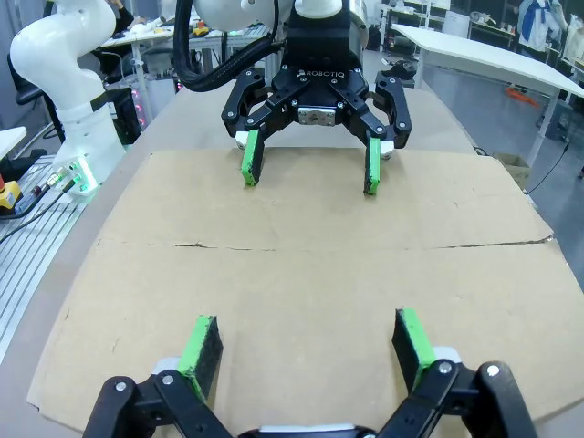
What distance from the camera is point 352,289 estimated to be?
18.0 cm

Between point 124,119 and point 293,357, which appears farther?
point 124,119

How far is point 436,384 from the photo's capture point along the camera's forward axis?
0.083 meters

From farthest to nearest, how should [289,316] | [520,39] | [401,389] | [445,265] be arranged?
1. [520,39]
2. [445,265]
3. [289,316]
4. [401,389]

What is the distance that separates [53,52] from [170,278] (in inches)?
20.29

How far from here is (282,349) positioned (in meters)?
0.143

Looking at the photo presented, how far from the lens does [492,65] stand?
1105 millimetres

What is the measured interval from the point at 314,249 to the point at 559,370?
0.164 metres

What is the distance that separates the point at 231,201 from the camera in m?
0.237

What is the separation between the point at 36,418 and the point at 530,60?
91.18 inches

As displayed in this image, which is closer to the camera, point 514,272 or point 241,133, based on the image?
point 514,272

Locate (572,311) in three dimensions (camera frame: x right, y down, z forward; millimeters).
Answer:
(170, 52, 143)

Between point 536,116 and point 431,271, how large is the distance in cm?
409.0

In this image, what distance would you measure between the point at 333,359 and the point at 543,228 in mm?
205

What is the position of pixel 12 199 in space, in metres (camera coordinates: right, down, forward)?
(-0.671, -0.065, 0.585)

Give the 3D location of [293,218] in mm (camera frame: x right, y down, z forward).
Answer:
(1, -5, 224)

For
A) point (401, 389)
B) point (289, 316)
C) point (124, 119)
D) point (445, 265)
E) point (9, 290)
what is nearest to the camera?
point (401, 389)

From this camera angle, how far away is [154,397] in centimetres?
8.5

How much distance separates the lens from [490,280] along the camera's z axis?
0.177 metres

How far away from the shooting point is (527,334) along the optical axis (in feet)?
0.457

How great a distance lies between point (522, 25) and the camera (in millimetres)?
2726

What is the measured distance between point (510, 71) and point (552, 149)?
1.876 m

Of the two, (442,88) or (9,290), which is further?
(442,88)
